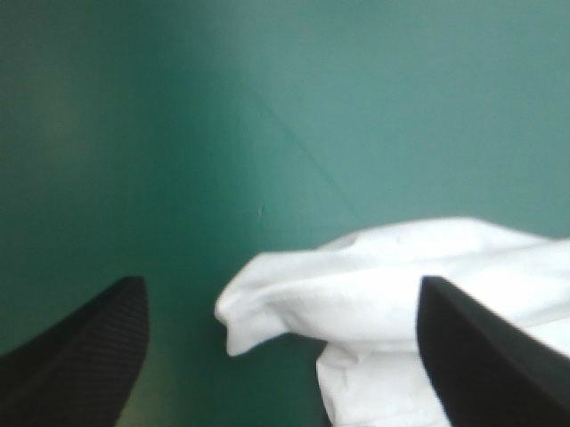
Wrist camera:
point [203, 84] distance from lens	236 millimetres.
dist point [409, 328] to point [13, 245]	199 millimetres.
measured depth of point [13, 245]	225 millimetres.
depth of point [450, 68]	234 millimetres.
